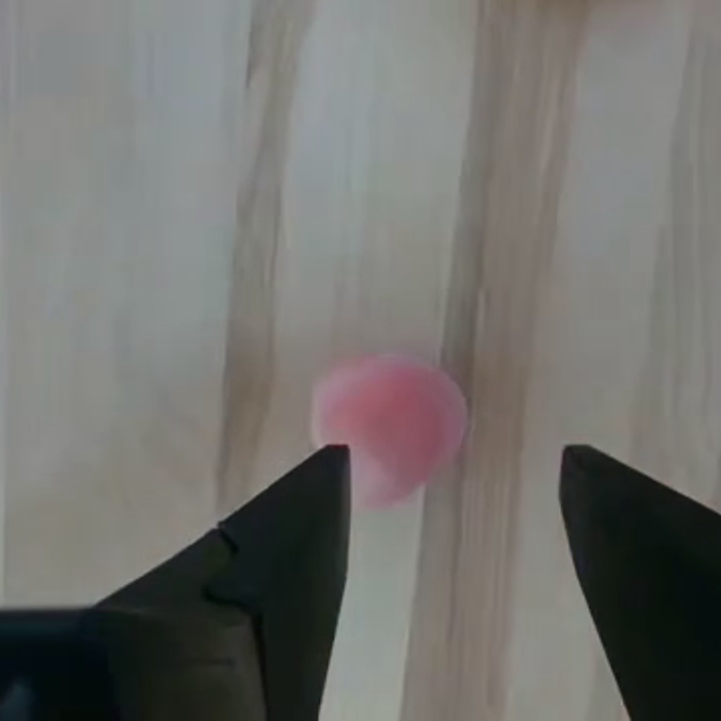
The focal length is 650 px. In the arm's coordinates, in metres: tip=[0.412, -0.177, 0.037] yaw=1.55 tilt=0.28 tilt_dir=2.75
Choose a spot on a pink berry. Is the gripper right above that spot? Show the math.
Pink berry: at (389, 407)
Spot straight below the gripper: (430, 436)
Gap right in the picture ≈ -0.009 m
Gap up in the picture ≈ 0.007 m
Picture right, in the arm's axes = (cos(yaw), sin(yaw)) = (cos(1.55), sin(1.55)) = (0.021, 1.000)
Picture up, in the arm's axes = (-sin(yaw), cos(yaw)) = (-1.000, 0.021)
Move = gap right × picture right + gap up × picture up = -0.009 × (0.021, 1.000) + 0.007 × (-1.000, 0.021) = (-0.007, -0.009) m
Target = tip + move = (0.412, -0.177) + (-0.007, -0.009) = (0.405, -0.186) m
Distance to move = √((-0.007)² + (-0.009)²) = 0.011 m
Lined up (within 0.02 m)? 0.011 < 0.02, so yes
